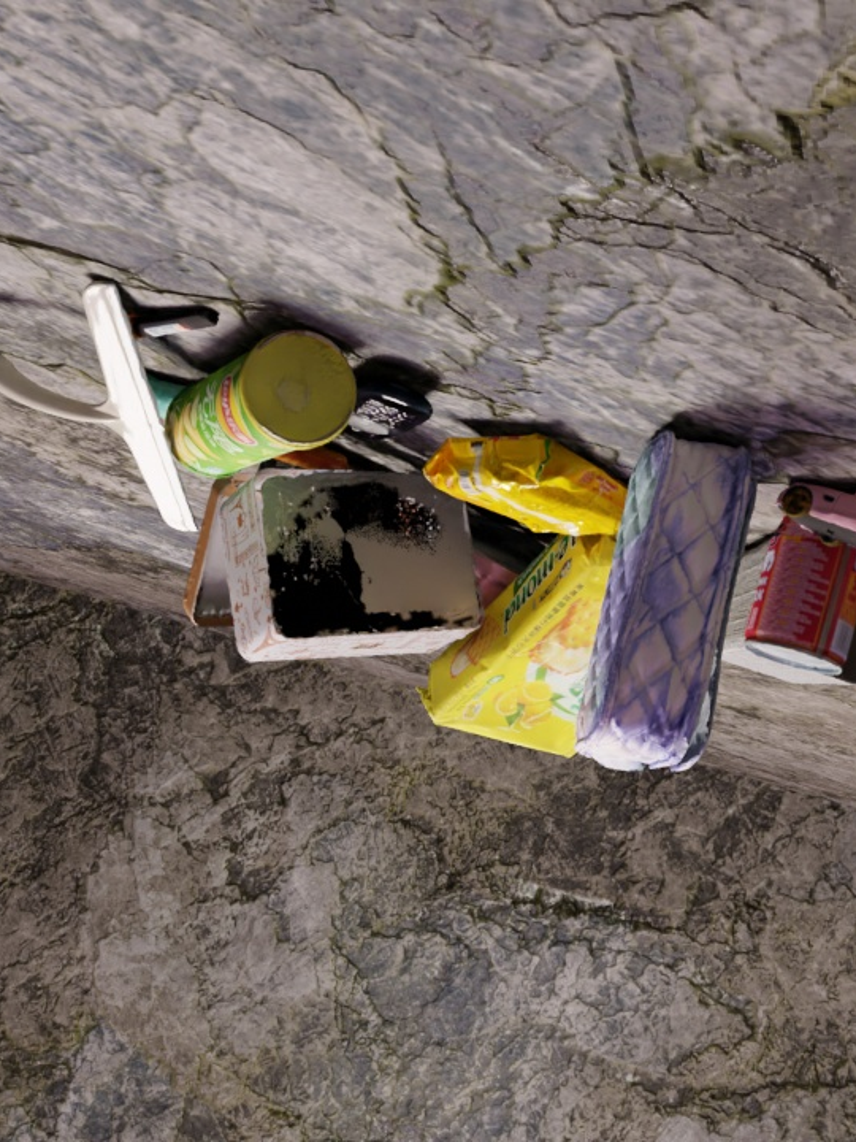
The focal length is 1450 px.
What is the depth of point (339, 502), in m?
1.23
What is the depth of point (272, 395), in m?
0.92
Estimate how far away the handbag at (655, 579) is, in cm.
86.1
